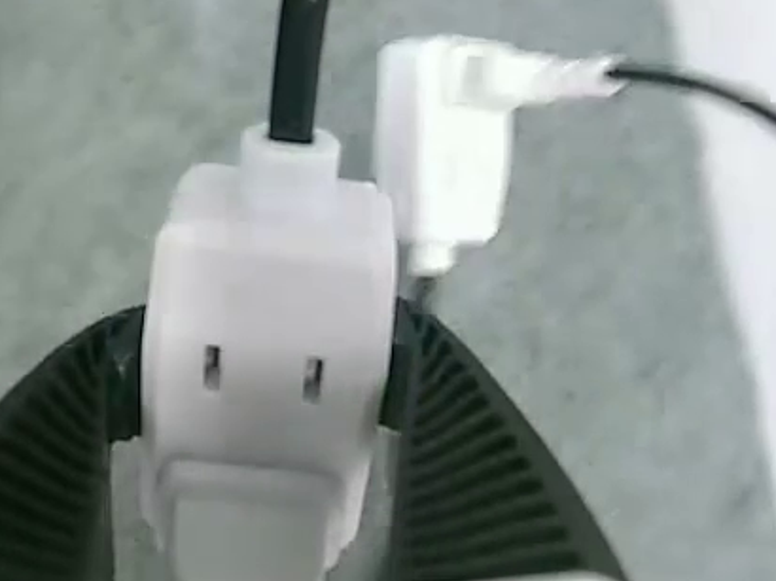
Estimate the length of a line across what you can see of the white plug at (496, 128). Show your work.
True size ≈ 4.9 cm
Edge pixels: (492, 235), (501, 44)
Size in the image = √((501 - 492)² + (235 - 44)²) = 191 px
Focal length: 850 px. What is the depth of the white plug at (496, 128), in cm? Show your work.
Depth = focal length · true size / size in the image = 850 · 4.9 / 191 = 21.8 cm
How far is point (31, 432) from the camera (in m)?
0.098
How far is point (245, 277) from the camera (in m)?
0.115
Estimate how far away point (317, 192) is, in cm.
11.9
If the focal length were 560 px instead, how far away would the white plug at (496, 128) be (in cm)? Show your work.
Depth = focal length · true size / size in the image = 560 · 4.9 / 191 = 14.4 cm
